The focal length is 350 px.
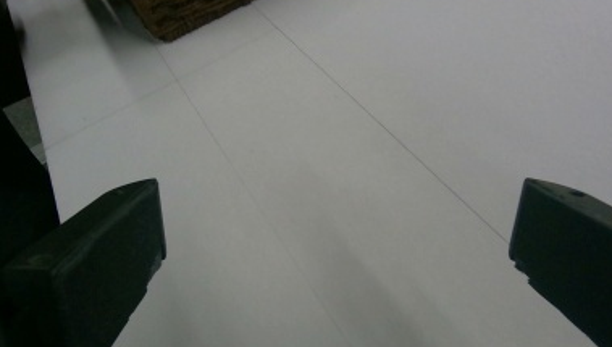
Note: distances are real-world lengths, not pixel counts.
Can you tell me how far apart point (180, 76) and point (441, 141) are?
0.655 ft

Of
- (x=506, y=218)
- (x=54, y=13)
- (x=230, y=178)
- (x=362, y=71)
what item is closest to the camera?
(x=506, y=218)

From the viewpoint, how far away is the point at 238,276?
0.18 metres

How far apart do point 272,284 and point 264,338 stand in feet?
0.08

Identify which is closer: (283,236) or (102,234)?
(102,234)

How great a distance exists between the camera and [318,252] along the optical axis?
0.607ft

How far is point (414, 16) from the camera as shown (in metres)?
0.28

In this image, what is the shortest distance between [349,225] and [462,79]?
5.16 inches

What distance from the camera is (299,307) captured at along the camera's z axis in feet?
0.56

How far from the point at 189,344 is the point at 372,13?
0.27 m

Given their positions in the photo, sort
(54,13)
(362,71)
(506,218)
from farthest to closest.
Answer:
(54,13)
(362,71)
(506,218)

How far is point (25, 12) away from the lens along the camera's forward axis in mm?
357

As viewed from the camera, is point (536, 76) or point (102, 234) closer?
point (102, 234)

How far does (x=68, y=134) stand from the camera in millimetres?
256

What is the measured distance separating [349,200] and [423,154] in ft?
0.18

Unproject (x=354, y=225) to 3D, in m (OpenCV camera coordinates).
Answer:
(0.026, 0.028, 0.191)

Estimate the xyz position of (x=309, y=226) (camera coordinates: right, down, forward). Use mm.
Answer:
(2, 29, 193)

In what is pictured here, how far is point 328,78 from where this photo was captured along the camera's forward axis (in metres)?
0.25

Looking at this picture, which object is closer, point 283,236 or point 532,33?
point 283,236

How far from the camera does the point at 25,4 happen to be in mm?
366

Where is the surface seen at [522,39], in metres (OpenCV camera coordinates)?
(0.156, -0.097, 0.251)

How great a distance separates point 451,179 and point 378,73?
96 millimetres

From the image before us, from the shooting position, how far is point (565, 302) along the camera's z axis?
7.7 centimetres
